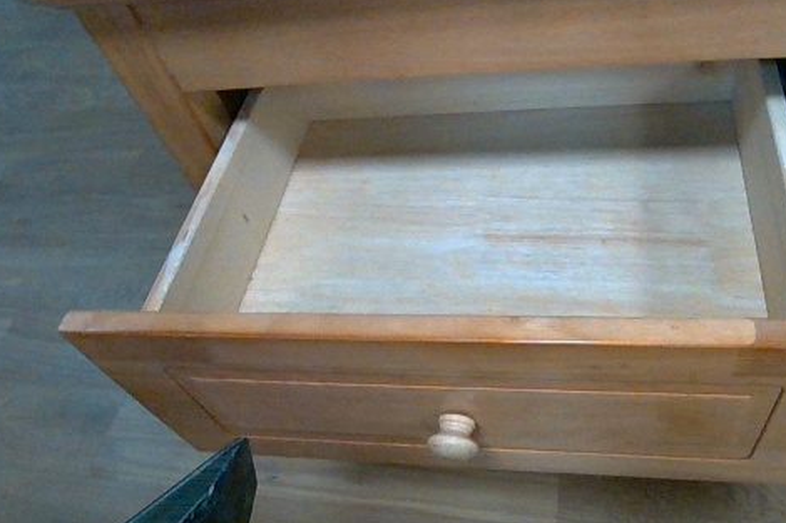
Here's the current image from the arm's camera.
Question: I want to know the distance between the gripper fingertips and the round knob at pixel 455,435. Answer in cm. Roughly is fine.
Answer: 24 cm

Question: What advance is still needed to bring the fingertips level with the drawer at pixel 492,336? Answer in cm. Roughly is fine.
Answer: 16 cm

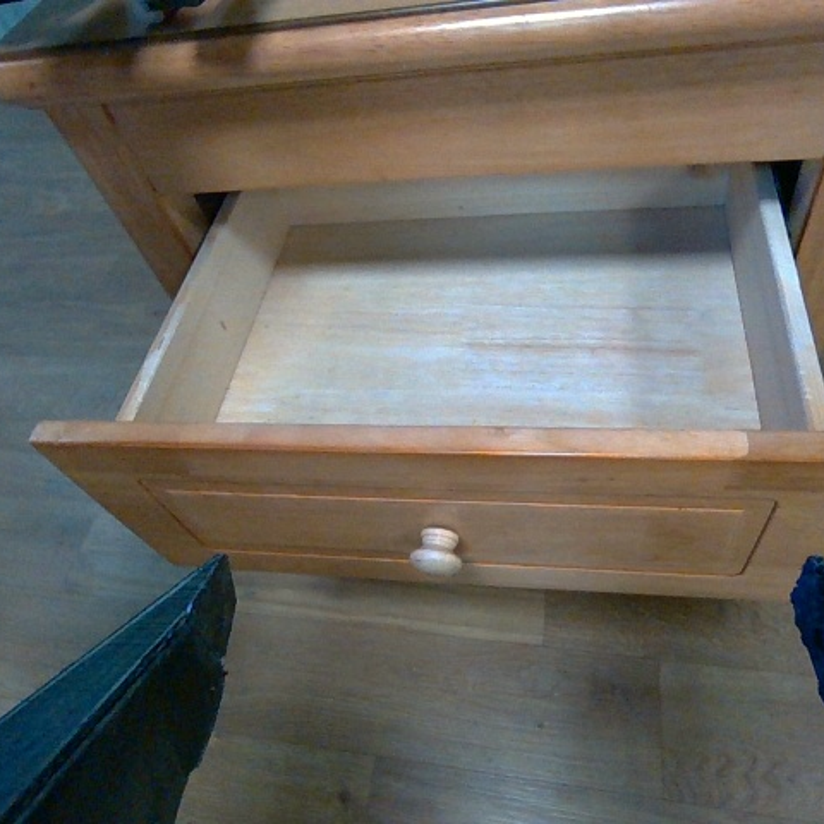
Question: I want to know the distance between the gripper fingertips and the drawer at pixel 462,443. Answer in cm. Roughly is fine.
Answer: 18 cm

